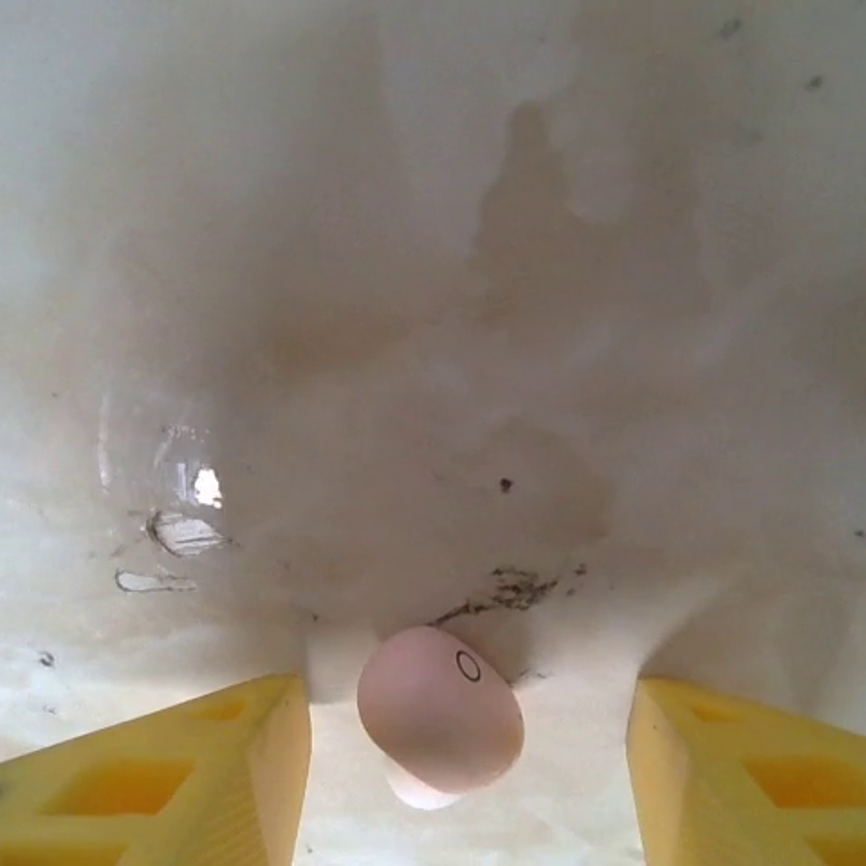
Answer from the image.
How far would my fingertips travel in a straight line to get to the pink earbud at (437, 713) in millimeters? ~15 millimeters
